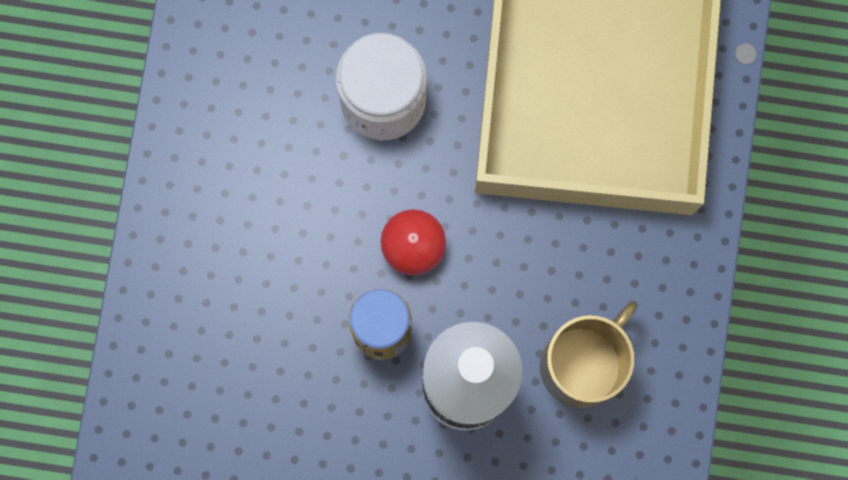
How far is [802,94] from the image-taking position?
9.388 ft

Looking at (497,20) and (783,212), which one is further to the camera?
(783,212)

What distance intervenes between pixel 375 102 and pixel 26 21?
1.237 m

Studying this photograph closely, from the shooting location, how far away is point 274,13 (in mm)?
1927

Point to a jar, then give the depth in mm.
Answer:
(380, 323), 1758 mm

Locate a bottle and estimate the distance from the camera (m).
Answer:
[471,375], 1.565 m

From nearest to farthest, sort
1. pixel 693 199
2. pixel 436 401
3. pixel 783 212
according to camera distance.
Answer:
1. pixel 436 401
2. pixel 693 199
3. pixel 783 212

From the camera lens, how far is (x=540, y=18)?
75.78 inches

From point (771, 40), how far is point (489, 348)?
1.416 meters

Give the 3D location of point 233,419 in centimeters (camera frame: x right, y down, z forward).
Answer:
(-19.3, 18.1, 186.9)

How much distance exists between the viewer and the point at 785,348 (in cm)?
280.7

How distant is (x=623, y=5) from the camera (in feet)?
6.323

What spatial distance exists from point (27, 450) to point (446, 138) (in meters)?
1.148

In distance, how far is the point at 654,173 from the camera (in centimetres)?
190.3

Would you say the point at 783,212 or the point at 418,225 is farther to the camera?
the point at 783,212

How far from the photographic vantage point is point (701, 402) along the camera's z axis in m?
1.874

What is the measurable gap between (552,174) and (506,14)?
175mm

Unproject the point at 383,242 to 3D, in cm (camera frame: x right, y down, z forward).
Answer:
(-4.1, 0.2, 184.9)

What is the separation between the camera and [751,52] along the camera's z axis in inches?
75.67
